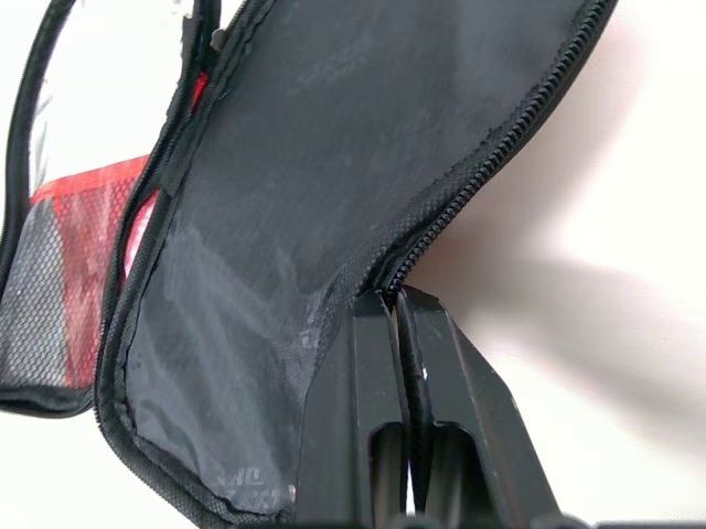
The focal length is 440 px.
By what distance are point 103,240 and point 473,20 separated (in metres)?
0.176

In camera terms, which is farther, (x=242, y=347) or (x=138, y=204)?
(x=138, y=204)

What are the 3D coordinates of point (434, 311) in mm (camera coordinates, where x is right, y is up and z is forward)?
(16, -9, 79)

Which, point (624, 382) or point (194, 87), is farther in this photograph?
point (194, 87)

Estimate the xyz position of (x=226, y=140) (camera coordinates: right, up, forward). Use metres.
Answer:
(-0.048, 0.049, 0.173)

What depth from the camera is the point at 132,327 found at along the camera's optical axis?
0.550 ft

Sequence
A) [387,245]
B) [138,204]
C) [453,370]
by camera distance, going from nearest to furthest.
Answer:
1. [453,370]
2. [387,245]
3. [138,204]

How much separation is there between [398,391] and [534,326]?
64 mm

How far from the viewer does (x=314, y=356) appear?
115 mm

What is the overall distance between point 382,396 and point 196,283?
110 millimetres

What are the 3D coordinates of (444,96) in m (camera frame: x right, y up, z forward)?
(0.027, 0.046, 0.119)

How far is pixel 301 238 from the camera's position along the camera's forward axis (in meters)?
0.135

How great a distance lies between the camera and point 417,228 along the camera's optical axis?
3.58 inches

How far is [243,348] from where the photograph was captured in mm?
133

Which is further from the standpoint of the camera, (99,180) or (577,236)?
(99,180)

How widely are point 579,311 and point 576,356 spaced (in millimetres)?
11

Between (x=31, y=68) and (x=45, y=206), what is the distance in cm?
10.0

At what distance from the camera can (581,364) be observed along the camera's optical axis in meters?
0.107

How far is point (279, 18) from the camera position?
0.182 m

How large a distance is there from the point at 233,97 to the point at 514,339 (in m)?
0.142

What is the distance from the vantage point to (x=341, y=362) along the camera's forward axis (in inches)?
2.75

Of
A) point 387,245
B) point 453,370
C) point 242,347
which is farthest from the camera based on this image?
point 242,347

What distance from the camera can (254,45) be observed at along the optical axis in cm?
18.3
